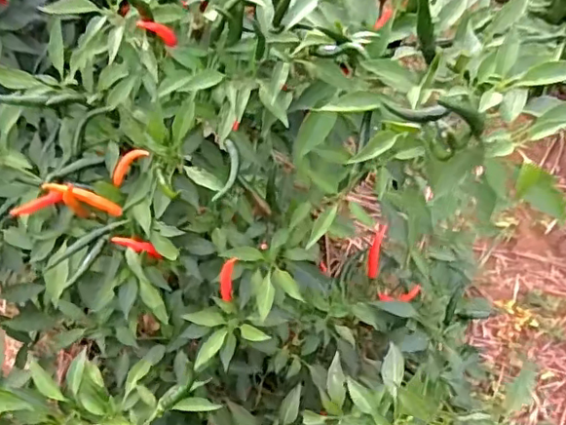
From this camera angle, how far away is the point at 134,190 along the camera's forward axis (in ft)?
1.68

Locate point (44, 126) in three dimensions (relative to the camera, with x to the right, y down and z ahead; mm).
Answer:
(-278, -96, 665)

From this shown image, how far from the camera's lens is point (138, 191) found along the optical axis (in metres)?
0.51

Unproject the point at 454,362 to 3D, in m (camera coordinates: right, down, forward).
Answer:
(0.190, 0.171, 0.641)

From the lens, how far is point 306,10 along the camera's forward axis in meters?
0.51

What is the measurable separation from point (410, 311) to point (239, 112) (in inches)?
12.17

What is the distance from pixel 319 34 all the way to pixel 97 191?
22.5cm

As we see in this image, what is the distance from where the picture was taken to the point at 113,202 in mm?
509

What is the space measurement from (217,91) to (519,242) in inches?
42.59

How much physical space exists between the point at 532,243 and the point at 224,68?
1.10 metres

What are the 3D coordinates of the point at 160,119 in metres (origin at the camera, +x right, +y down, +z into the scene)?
(-0.106, -0.074, 0.495)

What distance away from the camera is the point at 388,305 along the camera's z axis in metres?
0.66

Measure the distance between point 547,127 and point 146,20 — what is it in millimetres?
317

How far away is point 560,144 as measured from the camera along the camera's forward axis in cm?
147.4

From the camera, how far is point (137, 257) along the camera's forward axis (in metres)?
0.51

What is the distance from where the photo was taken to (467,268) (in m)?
0.69

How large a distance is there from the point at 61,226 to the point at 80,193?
0.163 ft

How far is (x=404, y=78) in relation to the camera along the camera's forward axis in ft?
1.52
